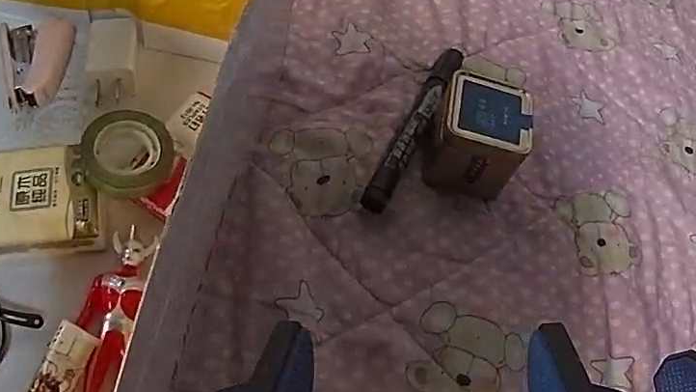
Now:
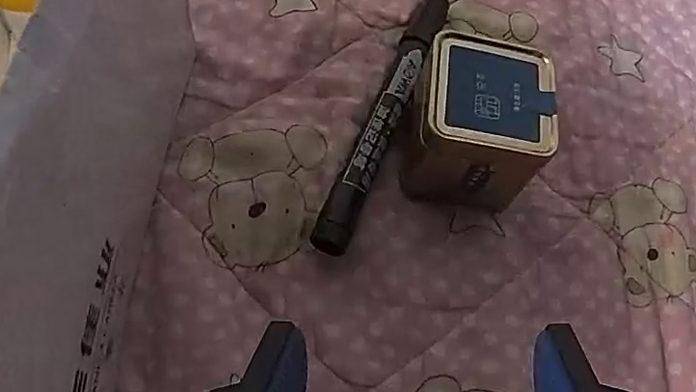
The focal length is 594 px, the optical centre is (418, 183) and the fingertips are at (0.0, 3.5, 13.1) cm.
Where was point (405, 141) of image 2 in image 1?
[427, 145]
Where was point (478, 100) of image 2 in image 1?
[480, 115]
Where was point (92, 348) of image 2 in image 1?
[196, 263]
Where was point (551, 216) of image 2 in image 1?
[527, 208]
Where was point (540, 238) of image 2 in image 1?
[518, 221]
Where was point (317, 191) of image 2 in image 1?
[364, 173]
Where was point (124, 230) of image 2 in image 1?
[229, 185]
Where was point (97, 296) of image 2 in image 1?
[205, 229]
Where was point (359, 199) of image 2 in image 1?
[394, 179]
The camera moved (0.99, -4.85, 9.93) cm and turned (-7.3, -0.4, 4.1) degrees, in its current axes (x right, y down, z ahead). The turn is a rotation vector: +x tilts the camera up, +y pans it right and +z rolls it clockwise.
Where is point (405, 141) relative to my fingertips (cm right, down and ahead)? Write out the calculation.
Match in image 1: (427, 145)
Lens distortion: small
Corrected for the turn = (427, 145) rotated by (7.3, 0.4, -4.1) degrees = (426, 67)
Shift in y = 67 - 141 = -74 px
Pixels from centre = 67 - 183 = -116 px
Depth = (focal length · move down - pixels from centre · move ahead) / shift = (594 · (-4.85) - (-116) · 9.93) / (-74) = (-2880.9 - (-1151.88)) / (-74) = -1729.02 / (-74) = 23.4 cm
Right of the camera = (x - centre x) · depth / focal length = (405 - 418) · 23.4 / 594 = -0.5 cm
Down from the camera = (y - centre y) · depth / focal length = (141 - 183) · 23.4 / 594 = -1.7 cm
From the fingertips = (right, down, depth) - fingertips = (-0.5, -1.7, 23.4) - (0.0, 3.5, 13.1) = (-0.5, -5.2, 10.3) cm
Between the fingers? no
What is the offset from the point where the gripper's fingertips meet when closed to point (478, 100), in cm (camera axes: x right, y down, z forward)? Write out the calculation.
Match in image 1: (480, 115)
Lens distortion: small
Corrected for the turn = (480, 115) rotated by (7.3, 0.4, -4.1) degrees = (478, 32)
Shift in y = 32 - 100 = -68 px
Pixels from centre = 32 - 183 = -151 px
Depth = (focal length · move down - pixels from centre · move ahead) / shift = (594 · (-4.85) - (-151) · 9.93) / (-68) = (-2880.9 - (-1499.43)) / (-68) = -1381.47 / (-68) = 20.3 cm
Right of the camera = (x - centre x) · depth / focal length = (478 - 418) · 20.3 / 594 = 2.1 cm
Down from the camera = (y - centre y) · depth / focal length = (100 - 183) · 20.3 / 594 = -2.8 cm
From the fingertips = (right, down, depth) - fingertips = (2.1, -2.8, 20.3) - (0.0, 3.5, 13.1) = (2.1, -6.3, 7.2) cm
Between the fingers? no
